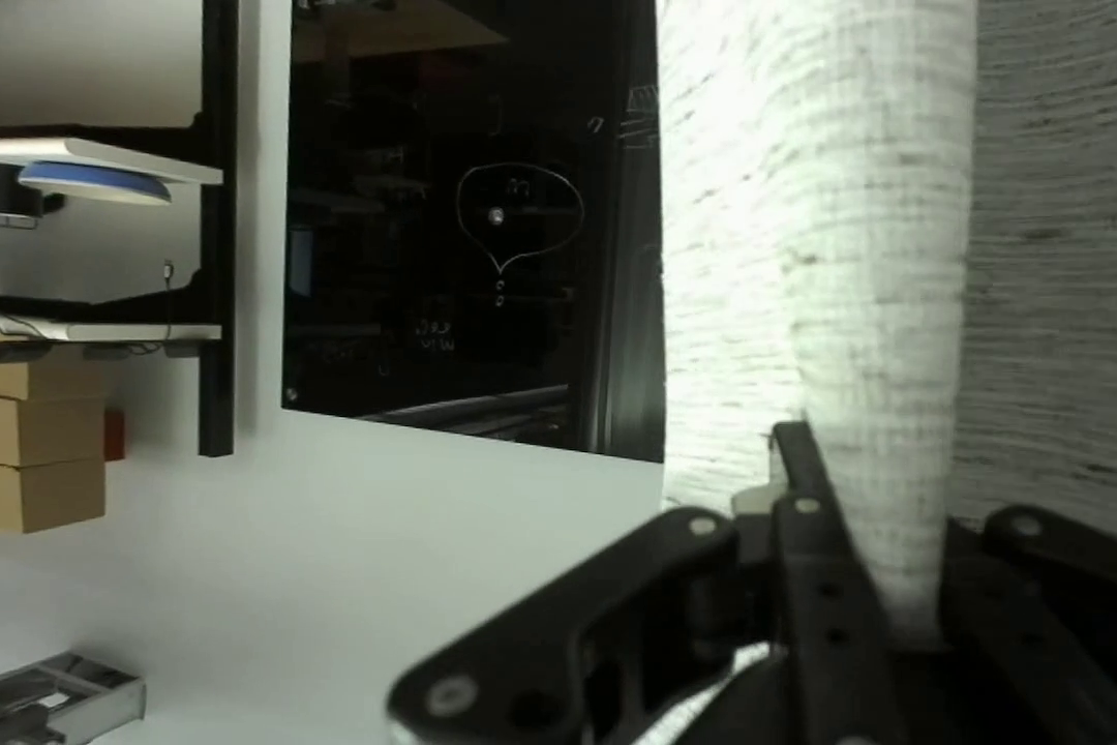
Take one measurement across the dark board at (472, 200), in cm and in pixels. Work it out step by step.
True size: about 82.3 cm
Edge pixels: (472, 47), (472, 434)
Size in pixels = 434 - 47 = 387 px
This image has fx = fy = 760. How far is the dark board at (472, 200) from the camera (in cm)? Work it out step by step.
Distance from the camera = focal length * true size / size in pixels = 760 * 82.3 / 387 = 161.6 cm
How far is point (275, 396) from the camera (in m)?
1.818
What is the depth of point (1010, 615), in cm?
9.2
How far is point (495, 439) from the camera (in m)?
1.646
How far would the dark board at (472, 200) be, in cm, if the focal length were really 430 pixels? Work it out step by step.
Distance from the camera = focal length * true size / size in pixels = 430 * 82.3 / 387 = 91.4 cm
